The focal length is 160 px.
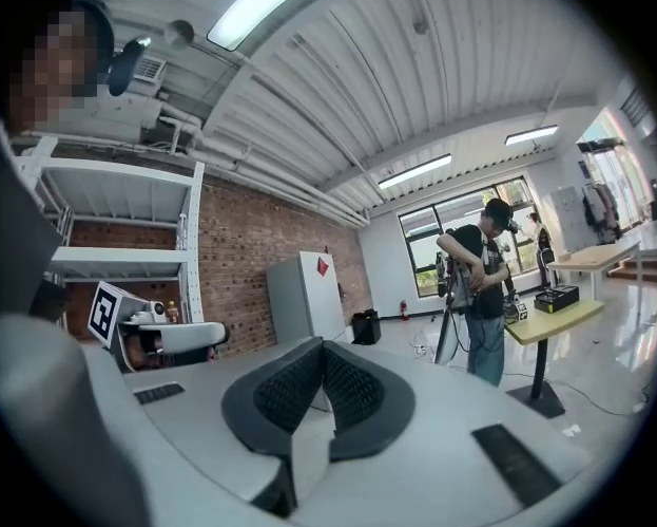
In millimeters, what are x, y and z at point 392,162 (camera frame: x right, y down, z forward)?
(906, -1413, 1908)

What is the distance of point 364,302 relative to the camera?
3512mm

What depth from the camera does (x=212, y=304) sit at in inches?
45.12

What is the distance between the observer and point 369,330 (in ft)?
8.386

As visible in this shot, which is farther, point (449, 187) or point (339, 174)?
point (449, 187)

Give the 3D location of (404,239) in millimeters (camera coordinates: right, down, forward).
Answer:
(1845, -585, 3621)

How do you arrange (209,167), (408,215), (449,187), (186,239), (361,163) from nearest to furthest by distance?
(186,239) → (209,167) → (361,163) → (449,187) → (408,215)

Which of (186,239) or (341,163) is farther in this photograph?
(341,163)

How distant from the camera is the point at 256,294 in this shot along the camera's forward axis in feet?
4.985

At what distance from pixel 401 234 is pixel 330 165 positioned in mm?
2439

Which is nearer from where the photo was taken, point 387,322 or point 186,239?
point 186,239

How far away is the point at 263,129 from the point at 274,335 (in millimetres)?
2198

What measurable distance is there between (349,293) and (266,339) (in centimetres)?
190.7

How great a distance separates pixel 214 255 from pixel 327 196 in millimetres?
1746

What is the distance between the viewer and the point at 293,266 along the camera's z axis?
1.351 meters

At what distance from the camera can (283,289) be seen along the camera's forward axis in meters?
1.426

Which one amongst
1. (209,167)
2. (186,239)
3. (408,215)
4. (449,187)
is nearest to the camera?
(186,239)

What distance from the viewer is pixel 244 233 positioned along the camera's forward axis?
60.55 inches

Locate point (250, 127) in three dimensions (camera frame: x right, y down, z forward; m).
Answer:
(-0.790, -1.388, 1.210)

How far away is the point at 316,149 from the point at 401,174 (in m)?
1.231

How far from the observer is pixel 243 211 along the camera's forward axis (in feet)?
5.137

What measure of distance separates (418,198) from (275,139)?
3210 mm

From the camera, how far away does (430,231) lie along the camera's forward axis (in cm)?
340.6
